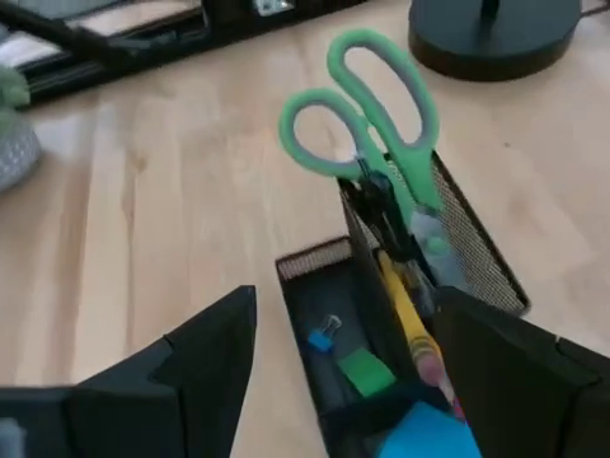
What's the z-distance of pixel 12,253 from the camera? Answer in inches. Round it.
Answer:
about 15 inches
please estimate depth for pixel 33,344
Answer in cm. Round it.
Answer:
about 32 centimeters
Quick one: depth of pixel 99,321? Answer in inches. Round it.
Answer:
about 12 inches
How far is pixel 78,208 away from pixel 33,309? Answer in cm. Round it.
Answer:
about 10 centimeters
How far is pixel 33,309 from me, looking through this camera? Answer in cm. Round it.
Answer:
about 33 centimeters
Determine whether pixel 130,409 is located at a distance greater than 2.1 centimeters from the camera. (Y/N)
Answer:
Y
